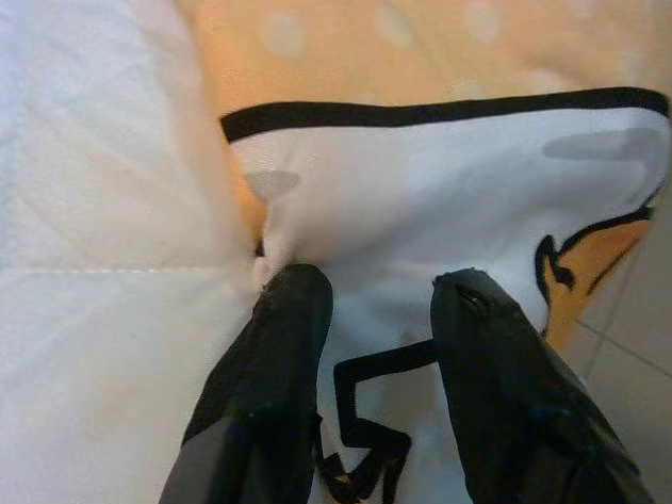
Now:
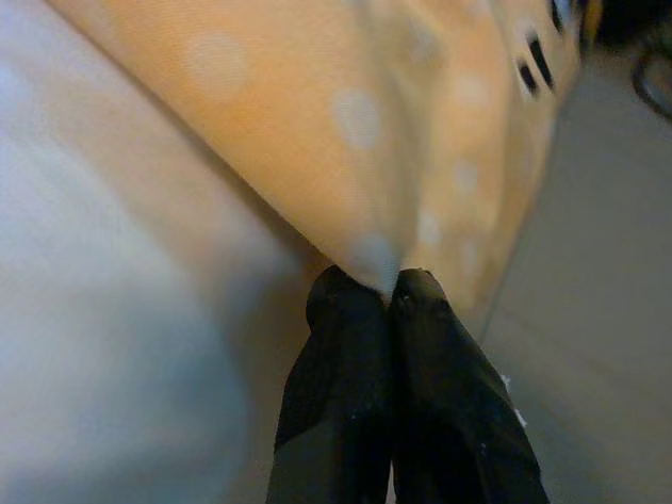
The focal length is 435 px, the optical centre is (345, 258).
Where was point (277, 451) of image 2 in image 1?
on the gripper
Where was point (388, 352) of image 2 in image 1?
on the gripper
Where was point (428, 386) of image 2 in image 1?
on the gripper
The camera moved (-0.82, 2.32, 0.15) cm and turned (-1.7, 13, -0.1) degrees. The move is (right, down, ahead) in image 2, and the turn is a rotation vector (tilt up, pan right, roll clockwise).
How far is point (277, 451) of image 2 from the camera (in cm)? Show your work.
Match in image 1: it moves with the camera, so can't triangulate
Estimated depth ≈ 6.0 cm
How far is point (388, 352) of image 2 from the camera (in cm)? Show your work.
Match in image 1: it moves with the camera, so can't triangulate
Estimated depth ≈ 6.9 cm
